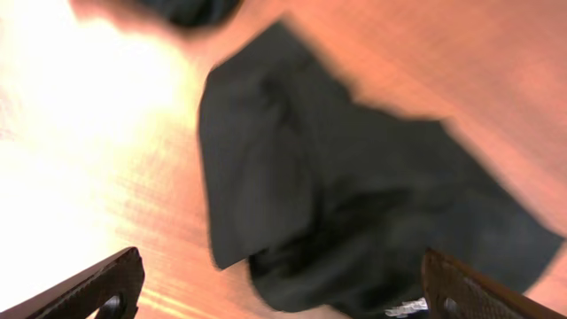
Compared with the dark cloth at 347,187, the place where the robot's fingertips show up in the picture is lower.
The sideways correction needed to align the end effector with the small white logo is 13 cm right.
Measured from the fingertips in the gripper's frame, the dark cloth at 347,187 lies 6 cm right, 7 cm down and 17 cm forward.
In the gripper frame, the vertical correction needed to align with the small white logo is 19 cm down.
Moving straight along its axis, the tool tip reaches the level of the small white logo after 13 cm.
